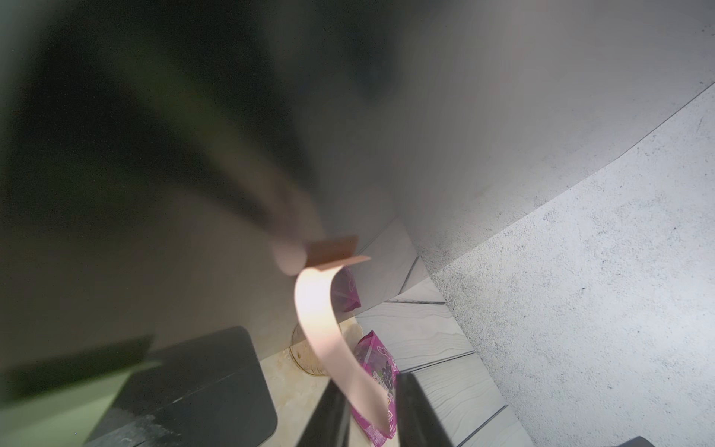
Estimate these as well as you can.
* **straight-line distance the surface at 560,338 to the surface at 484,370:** 6.7 inches
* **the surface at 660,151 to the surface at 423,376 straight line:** 25.3 inches
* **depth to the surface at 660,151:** 17.5 inches
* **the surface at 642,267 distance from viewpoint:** 18.1 inches
